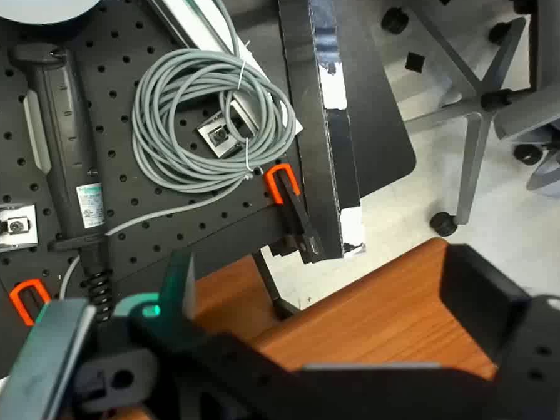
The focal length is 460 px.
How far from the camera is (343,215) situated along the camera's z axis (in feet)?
1.714

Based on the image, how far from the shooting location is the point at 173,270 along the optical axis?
0.441ft

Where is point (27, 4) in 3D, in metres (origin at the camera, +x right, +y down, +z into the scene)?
(-0.225, -0.183, 0.393)

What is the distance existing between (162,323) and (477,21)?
5.808 feet

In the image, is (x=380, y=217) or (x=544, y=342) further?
(x=380, y=217)

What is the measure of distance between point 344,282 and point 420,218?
1.111ft

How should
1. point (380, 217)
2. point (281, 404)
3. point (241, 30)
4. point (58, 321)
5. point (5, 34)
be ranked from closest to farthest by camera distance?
point (281, 404), point (58, 321), point (5, 34), point (241, 30), point (380, 217)

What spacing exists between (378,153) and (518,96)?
0.920m

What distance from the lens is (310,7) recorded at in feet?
1.653

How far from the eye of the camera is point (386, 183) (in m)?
0.569

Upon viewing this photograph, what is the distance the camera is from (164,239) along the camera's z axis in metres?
0.467

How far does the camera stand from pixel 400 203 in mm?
1535

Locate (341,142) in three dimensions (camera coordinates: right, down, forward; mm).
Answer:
(68, -76, 525)

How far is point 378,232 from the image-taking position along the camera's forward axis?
151.4 centimetres

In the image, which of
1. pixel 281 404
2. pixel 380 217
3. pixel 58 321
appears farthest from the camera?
pixel 380 217

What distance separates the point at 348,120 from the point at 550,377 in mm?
460

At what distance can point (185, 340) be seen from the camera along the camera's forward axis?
96 millimetres

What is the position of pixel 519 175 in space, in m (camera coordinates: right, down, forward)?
(0.829, -0.120, 1.676)

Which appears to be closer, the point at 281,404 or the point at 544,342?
the point at 281,404

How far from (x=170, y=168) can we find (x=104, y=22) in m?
0.155

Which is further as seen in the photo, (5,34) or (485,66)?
(485,66)

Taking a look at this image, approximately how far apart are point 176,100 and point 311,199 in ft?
0.614

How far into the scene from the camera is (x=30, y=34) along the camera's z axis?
419 mm
